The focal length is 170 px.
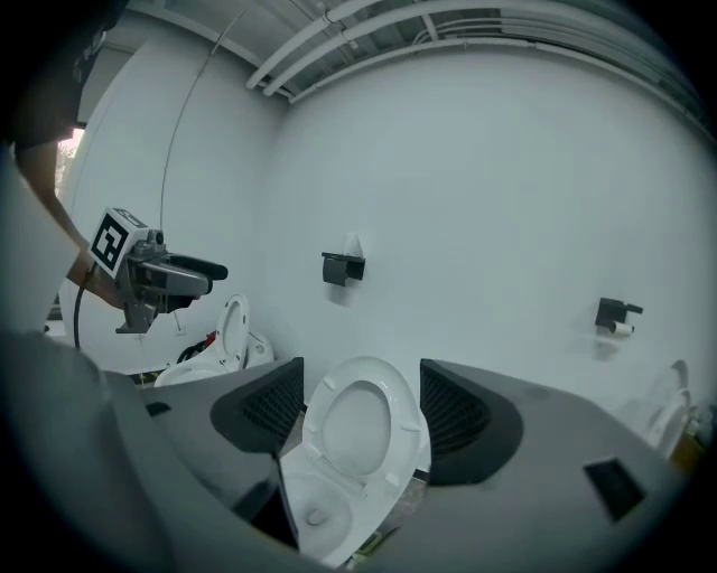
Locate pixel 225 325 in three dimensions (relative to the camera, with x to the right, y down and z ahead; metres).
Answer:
(-0.834, 0.271, 0.848)

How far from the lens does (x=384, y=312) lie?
0.716m

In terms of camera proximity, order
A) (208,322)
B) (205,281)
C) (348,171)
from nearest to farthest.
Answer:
(205,281) → (348,171) → (208,322)

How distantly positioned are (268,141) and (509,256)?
6.978 ft

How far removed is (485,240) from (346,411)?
0.752m

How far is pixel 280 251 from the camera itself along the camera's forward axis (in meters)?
1.126

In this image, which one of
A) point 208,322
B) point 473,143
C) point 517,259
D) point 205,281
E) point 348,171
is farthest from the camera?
point 208,322

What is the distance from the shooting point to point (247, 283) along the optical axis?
1.413 m

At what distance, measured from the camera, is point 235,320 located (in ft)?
2.680

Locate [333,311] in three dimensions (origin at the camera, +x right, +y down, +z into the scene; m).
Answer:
(-0.150, 0.161, 0.862)

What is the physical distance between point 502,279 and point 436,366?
621mm

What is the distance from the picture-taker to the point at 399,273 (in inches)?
27.13

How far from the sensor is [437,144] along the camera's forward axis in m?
0.596

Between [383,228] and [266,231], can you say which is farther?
[266,231]

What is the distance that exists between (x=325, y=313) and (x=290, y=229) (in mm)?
627

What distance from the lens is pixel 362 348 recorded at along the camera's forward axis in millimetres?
767

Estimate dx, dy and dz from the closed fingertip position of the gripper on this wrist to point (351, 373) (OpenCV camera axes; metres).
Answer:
(-0.026, 0.230, 0.369)

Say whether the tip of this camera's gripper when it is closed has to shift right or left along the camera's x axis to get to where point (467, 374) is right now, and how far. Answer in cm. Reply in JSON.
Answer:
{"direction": "right", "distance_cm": 5.3}

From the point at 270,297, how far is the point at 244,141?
1.470m

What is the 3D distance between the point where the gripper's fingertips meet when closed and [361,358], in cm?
40.7

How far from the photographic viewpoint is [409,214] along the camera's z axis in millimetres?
669

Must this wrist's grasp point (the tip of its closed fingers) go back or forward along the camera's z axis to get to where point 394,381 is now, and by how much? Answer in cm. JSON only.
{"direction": "forward", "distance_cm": 30.4}

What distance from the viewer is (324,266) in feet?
2.506

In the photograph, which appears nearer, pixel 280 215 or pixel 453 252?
pixel 453 252

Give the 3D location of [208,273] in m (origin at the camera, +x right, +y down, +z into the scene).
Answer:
(-0.240, -0.011, 0.211)

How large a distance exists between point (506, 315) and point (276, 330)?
1352 mm

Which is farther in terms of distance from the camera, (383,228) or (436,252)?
(383,228)
